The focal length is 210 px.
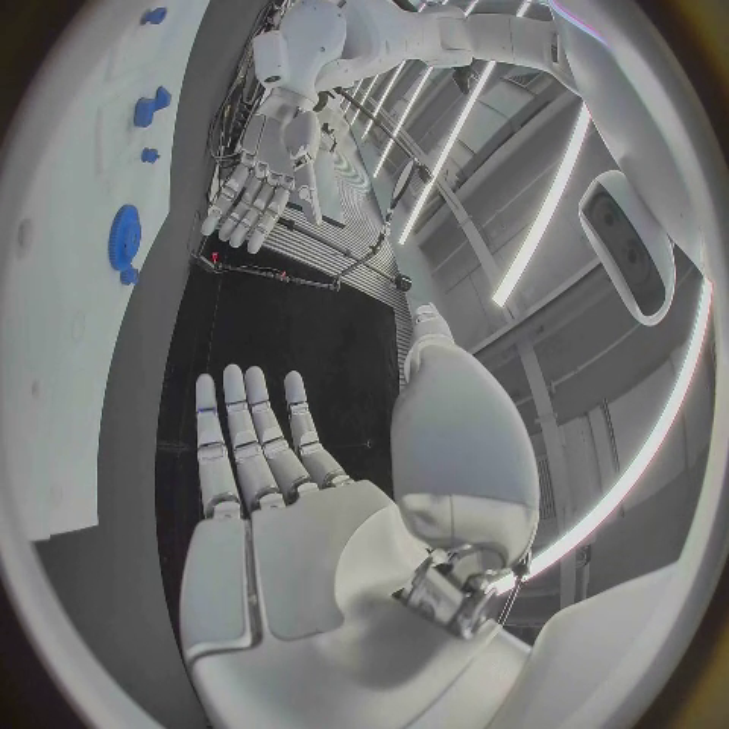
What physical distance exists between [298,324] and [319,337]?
0.132 meters

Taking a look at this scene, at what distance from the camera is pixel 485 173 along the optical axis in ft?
6.882

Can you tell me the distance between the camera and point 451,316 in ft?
8.453

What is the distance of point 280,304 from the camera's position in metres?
1.000

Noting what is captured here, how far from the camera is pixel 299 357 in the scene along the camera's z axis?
99.6 centimetres

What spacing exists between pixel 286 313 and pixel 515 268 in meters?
1.497

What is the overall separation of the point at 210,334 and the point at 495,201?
10.775ft

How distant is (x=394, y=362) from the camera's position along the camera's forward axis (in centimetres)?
144.9

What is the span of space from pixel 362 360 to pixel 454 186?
2.814 meters

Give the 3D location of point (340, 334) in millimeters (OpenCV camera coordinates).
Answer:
(-102, -140, 1209)

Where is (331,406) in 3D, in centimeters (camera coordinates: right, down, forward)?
(-13.4, 17.2, 103.3)

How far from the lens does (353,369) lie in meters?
1.191

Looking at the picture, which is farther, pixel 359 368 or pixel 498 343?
pixel 498 343

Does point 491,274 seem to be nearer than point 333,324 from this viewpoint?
No

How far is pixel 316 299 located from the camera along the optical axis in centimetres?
115.9

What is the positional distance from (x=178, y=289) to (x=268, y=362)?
50.1 cm

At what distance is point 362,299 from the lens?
1.422 m

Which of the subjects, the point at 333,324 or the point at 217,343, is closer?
the point at 217,343

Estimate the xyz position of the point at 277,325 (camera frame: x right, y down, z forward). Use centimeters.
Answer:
(-40.0, -15.3, 96.2)

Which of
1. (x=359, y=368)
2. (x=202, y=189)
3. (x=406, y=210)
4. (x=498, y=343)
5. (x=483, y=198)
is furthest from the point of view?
(x=406, y=210)

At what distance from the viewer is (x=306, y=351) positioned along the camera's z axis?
40.48 inches

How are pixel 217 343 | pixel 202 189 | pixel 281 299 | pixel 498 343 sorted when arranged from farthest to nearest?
pixel 498 343 → pixel 281 299 → pixel 217 343 → pixel 202 189

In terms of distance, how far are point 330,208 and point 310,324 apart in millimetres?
545
